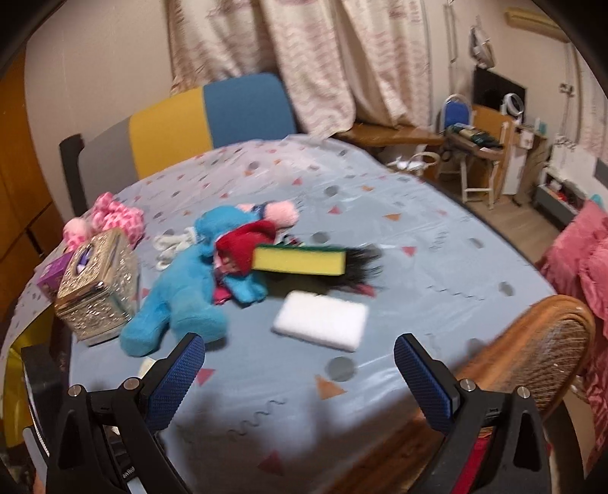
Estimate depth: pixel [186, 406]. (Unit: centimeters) 19.9 centimeters.
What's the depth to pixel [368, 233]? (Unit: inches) 15.2 inches.
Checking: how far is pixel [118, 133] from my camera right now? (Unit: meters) 0.722 meters.
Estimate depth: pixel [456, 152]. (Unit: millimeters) 1204 millimeters.
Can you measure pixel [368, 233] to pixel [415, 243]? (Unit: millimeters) 84 millimeters.
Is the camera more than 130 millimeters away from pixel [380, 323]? Yes.
